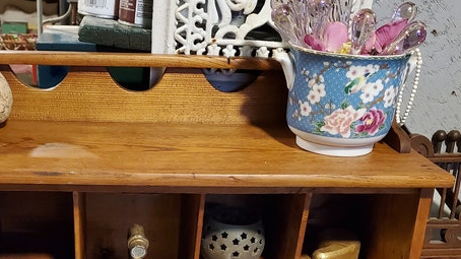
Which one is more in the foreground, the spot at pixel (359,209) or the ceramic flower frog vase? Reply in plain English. Should be the ceramic flower frog vase.
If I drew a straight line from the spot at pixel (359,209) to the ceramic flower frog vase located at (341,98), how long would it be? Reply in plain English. Somewhere around 0.9 feet.
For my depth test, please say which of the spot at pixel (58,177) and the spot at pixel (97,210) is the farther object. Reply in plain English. That would be the spot at pixel (97,210).
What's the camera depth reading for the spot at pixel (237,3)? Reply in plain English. It's roughly 4.4 feet from the lens.
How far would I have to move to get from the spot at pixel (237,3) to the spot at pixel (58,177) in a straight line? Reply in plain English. About 1.2 feet, straight-line.
